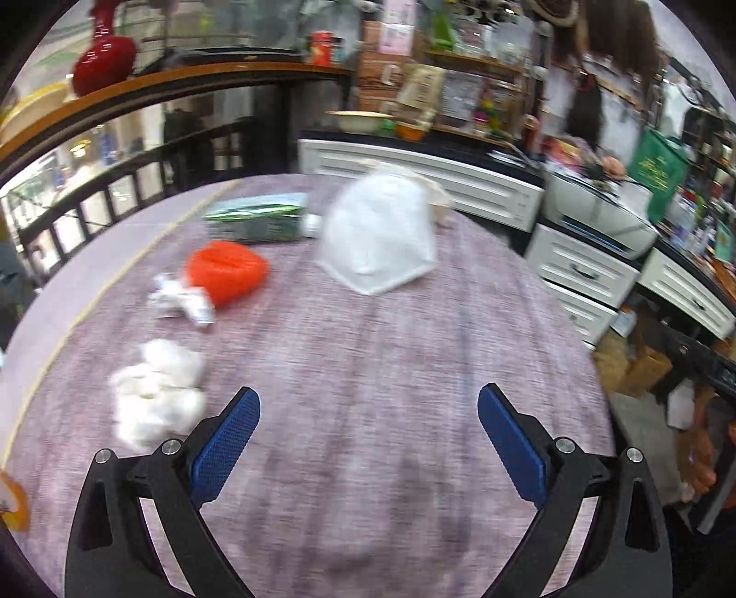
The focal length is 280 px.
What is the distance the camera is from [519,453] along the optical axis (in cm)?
7.1

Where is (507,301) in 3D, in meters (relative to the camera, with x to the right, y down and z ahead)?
(0.141, -0.007, 0.265)

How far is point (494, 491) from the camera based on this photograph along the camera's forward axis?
13.4 centimetres

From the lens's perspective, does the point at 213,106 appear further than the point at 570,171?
Yes

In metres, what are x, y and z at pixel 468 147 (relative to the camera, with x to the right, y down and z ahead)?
(0.312, -0.504, 0.743)

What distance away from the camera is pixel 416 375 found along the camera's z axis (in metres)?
0.197

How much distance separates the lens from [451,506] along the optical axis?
12.8cm

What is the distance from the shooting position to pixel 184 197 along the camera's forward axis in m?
0.440

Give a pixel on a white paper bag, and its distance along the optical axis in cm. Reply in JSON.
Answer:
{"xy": [376, 239], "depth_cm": 23.9}

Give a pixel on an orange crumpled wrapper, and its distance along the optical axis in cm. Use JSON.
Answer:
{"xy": [226, 272], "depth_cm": 20.5}

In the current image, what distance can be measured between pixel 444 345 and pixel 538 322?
0.114 metres

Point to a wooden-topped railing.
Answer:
(138, 101)

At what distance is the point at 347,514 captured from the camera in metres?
0.124

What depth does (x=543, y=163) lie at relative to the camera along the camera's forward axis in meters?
0.683

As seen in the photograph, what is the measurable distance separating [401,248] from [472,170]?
0.619m

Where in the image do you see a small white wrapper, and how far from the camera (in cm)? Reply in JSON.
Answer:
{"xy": [180, 299], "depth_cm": 19.8}

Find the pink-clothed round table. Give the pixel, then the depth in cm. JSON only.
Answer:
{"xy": [368, 368], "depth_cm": 19.9}

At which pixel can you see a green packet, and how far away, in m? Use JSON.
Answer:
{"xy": [258, 221], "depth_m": 0.283}

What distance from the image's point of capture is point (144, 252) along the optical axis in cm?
29.6

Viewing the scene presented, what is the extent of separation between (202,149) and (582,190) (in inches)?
59.53

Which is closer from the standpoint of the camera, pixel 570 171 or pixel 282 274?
pixel 282 274

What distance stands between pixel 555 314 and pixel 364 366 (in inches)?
8.40

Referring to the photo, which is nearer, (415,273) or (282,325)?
(282,325)
